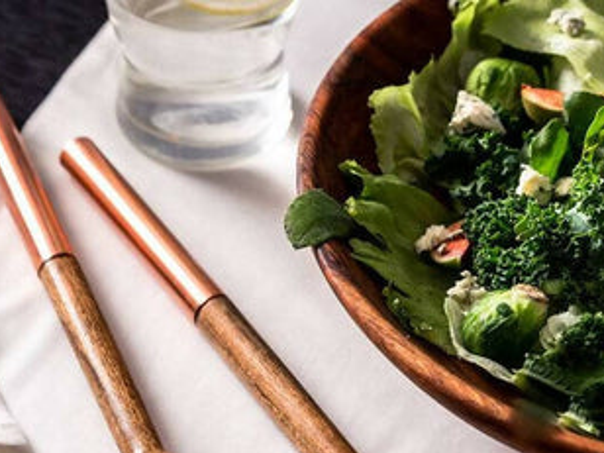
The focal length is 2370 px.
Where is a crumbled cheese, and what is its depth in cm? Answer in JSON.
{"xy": [473, 114], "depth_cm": 101.2}
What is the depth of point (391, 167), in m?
1.029
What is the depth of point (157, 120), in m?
1.109
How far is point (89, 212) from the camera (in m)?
1.091
